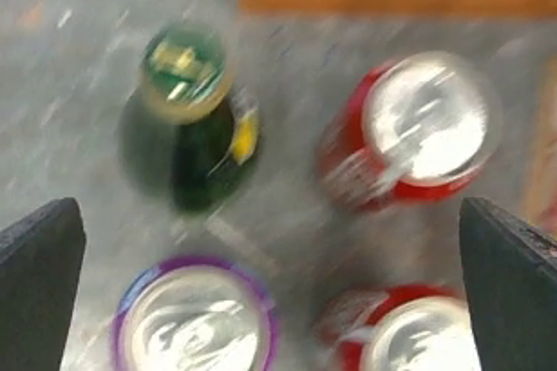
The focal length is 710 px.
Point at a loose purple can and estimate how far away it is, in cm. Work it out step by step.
Pixel: (192, 335)
Edge pixels: (114, 340), (273, 340)
Size in the image = 273 - 114 = 159 px
True size ≈ 6.1 cm
Depth = focal length × true size / size in the image = 710 × 6.1 / 159 = 27.2 cm
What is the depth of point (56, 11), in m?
0.403
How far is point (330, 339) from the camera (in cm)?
32.0
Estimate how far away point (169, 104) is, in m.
0.215
